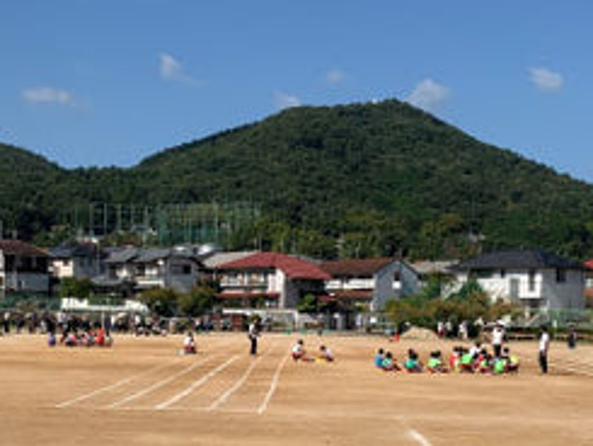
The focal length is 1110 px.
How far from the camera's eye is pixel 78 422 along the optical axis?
22.6m

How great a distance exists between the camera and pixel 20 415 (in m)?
23.9

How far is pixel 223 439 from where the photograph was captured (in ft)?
66.7

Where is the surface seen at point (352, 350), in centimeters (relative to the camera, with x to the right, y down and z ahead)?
(356, 825, 7230)

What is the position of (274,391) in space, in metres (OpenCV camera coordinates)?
(-0.66, 5.11, 33.66)

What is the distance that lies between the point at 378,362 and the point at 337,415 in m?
21.6

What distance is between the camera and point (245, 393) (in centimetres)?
3244

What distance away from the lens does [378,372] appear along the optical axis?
152 feet

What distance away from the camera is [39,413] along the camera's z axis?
2457 centimetres

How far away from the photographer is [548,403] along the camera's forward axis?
103 feet

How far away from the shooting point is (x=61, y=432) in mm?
20683

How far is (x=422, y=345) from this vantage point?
258 feet

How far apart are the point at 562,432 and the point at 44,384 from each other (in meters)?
17.4

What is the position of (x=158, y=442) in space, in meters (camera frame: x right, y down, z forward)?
(-2.46, 3.93, 19.62)
